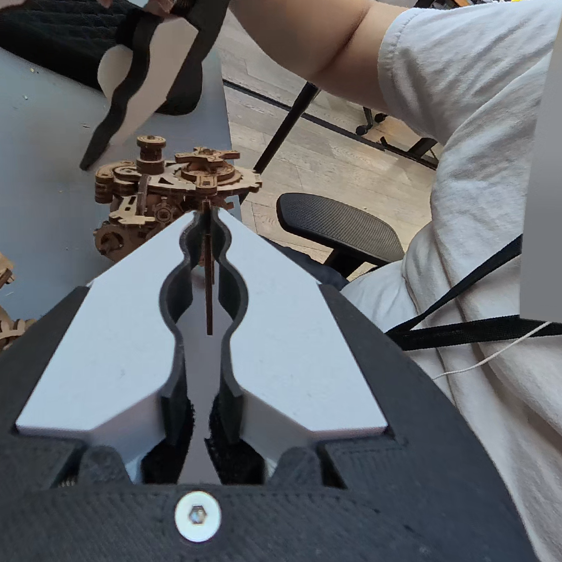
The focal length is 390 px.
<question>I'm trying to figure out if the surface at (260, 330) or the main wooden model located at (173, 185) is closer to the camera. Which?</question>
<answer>the surface at (260, 330)</answer>
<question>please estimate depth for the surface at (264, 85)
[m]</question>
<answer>around 2.121 m</answer>
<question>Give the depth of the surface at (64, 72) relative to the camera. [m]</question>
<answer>around 0.244 m</answer>
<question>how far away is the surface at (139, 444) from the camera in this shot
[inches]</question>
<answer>around 2.7 in</answer>
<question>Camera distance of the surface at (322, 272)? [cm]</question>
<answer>around 52.6 cm</answer>
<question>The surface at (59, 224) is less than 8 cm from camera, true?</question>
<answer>no</answer>
